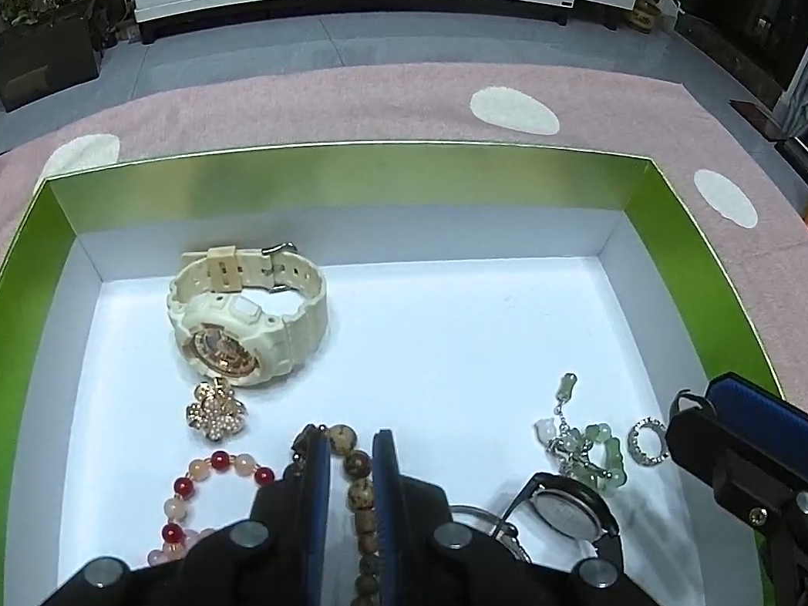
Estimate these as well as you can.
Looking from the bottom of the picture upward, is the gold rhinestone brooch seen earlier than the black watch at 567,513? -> No
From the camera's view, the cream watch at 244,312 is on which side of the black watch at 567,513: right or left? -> Left
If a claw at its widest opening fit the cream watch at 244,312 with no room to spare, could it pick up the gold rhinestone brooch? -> Yes
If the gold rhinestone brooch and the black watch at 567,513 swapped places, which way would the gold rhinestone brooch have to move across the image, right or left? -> Right
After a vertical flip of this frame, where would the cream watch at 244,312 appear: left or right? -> Left
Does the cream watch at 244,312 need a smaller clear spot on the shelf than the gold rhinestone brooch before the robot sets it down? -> No
